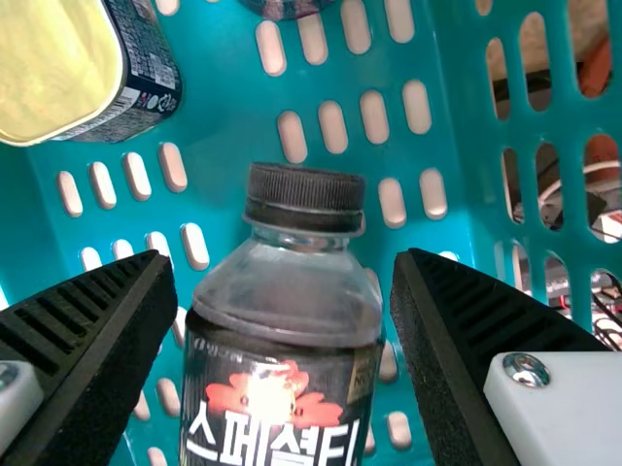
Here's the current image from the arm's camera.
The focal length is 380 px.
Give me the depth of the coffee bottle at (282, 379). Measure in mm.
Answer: 106 mm
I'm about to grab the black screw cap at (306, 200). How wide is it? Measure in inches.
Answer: 0.7 in
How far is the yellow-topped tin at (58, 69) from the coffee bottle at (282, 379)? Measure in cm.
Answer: 11.6 cm
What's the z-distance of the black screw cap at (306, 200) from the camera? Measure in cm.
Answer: 11.4 cm
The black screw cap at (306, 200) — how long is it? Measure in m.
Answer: 0.038 m
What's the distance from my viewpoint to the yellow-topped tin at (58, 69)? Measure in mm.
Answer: 117 mm
